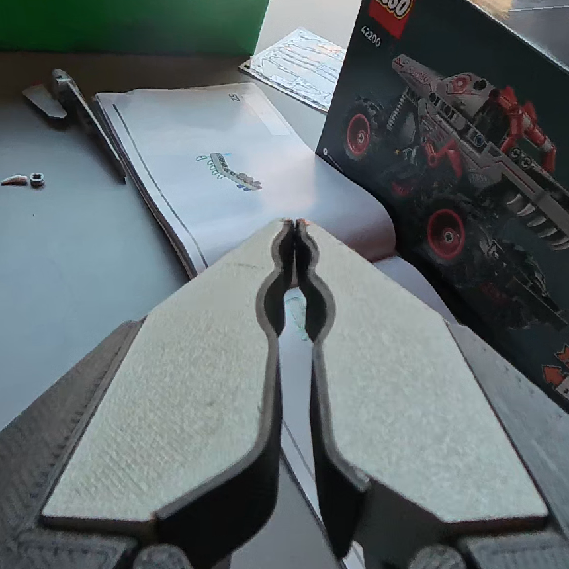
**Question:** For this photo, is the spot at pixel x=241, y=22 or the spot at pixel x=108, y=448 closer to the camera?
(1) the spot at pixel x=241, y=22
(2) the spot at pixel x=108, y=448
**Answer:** 2

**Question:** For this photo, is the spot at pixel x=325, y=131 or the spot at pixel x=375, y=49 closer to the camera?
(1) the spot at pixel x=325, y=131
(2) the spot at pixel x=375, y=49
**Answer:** 2

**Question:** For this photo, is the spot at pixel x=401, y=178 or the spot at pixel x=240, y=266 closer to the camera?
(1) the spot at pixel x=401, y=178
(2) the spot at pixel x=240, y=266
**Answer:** 2

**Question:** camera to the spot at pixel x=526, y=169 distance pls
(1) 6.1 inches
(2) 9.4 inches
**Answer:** 2

